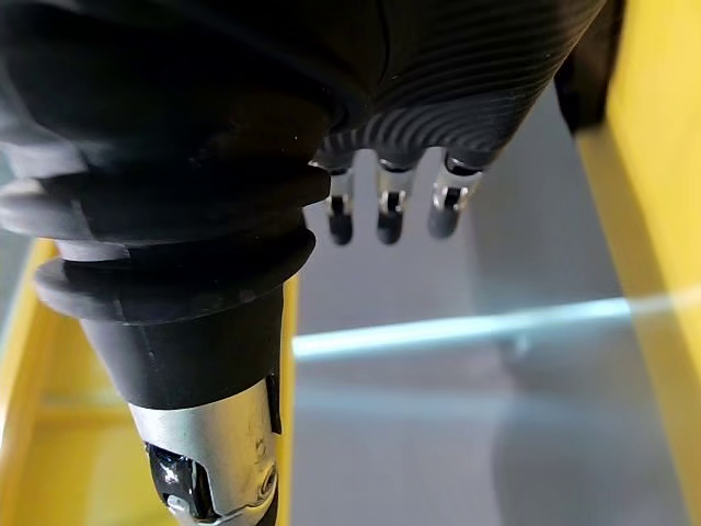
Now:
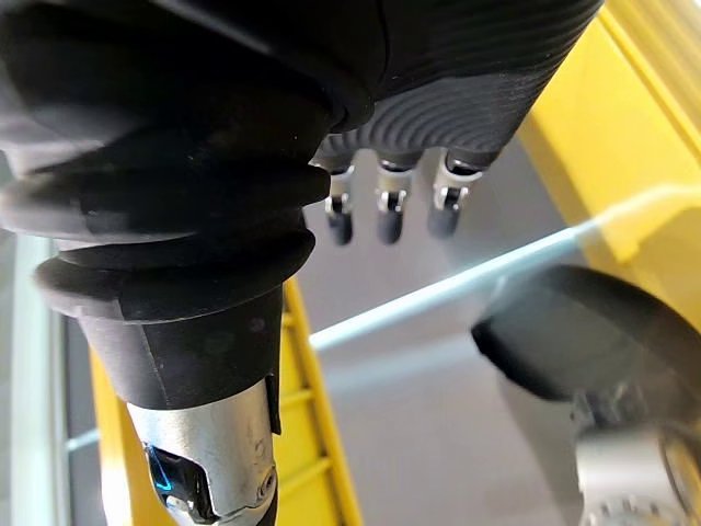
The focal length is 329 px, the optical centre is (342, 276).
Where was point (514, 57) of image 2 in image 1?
on the gripper
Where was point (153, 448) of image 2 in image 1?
on the gripper
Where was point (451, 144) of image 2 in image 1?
on the gripper
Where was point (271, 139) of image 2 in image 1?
on the gripper
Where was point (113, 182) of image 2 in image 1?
on the gripper
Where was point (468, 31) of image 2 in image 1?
on the gripper
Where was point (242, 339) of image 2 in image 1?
on the gripper
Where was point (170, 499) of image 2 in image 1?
on the gripper
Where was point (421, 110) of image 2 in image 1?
on the gripper
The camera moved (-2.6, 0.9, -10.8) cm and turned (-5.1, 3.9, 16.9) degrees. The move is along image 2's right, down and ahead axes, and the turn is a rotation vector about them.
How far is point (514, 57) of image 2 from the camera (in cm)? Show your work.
In image 1: it moves with the camera, so can't triangulate
Depth: about 7.5 cm
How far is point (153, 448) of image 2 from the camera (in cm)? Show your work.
In image 1: it moves with the camera, so can't triangulate
Depth: about 8.6 cm
